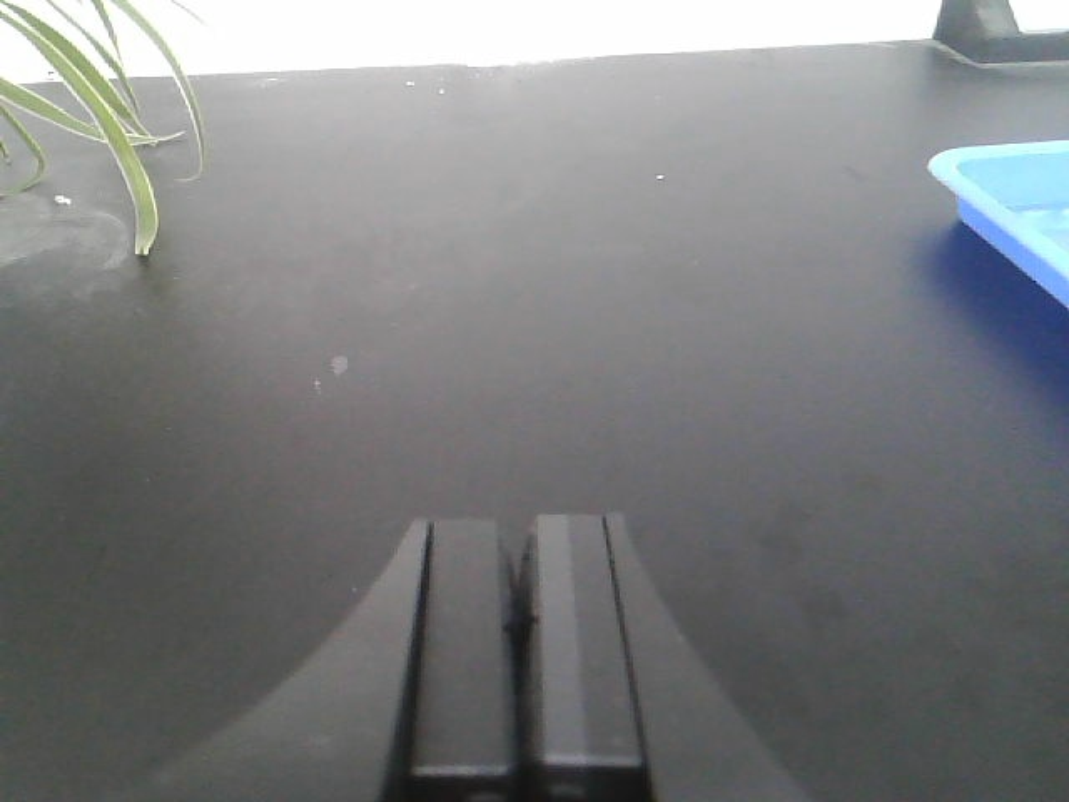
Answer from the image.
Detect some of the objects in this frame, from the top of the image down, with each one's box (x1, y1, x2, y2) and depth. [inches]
- black plastic object: [934, 0, 1069, 63], 29.2 in
- blue plastic tray: [929, 140, 1069, 307], 19.8 in
- black plastic object: [605, 515, 807, 802], 2.8 in
- black plastic object: [526, 516, 648, 802], 2.9 in
- black plastic object: [409, 521, 516, 802], 3.1 in
- black plastic object: [122, 521, 428, 802], 2.8 in

